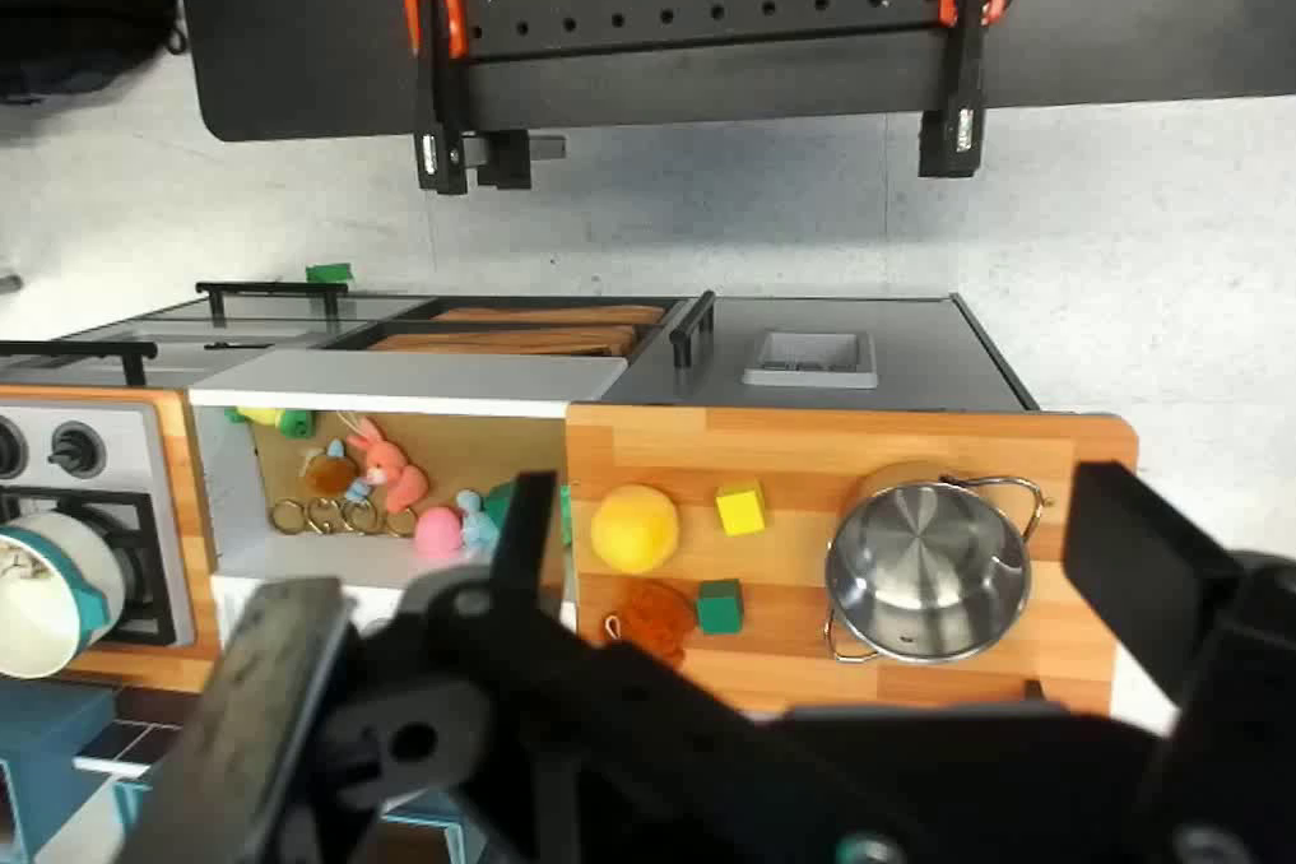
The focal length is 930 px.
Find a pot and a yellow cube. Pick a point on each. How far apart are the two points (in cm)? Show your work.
Pot: pixel (930, 549), depth ≈ 66.5 cm
Yellow cube: pixel (738, 496), depth ≈ 65.6 cm
Difference across the image ≈ 14.3 cm
Depth difference = 66.5 - 65.6 = 0.9 cm
Distance = √(difference across the image² + depth difference²) = √(14.3² + 0.9²) = 14.3 cm
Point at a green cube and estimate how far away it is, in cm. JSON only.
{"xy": [720, 591], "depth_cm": 69.7}
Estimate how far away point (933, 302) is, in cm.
116.2
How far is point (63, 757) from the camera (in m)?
0.737
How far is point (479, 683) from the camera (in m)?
0.102
